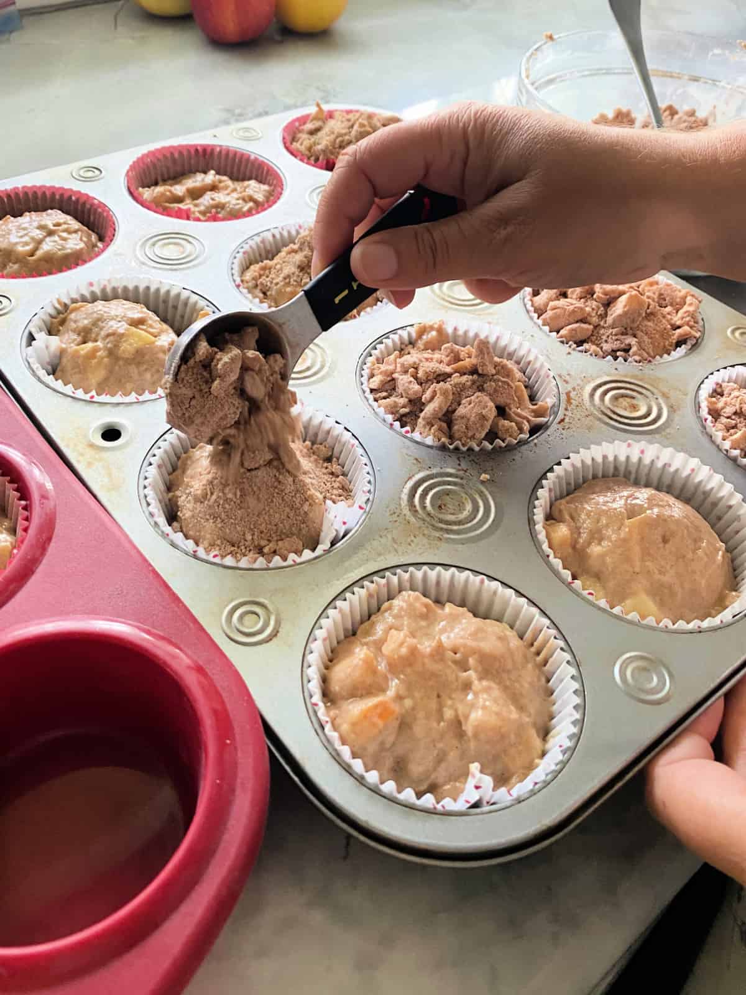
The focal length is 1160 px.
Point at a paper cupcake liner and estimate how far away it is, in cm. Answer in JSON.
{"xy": [480, 606], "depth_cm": 32.6}
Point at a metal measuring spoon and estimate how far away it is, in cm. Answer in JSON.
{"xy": [313, 296], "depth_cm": 32.1}
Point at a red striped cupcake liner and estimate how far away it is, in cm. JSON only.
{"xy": [200, 163], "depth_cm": 47.1}
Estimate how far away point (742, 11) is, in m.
0.605
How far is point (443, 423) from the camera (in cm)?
36.2
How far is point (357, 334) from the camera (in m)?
0.391
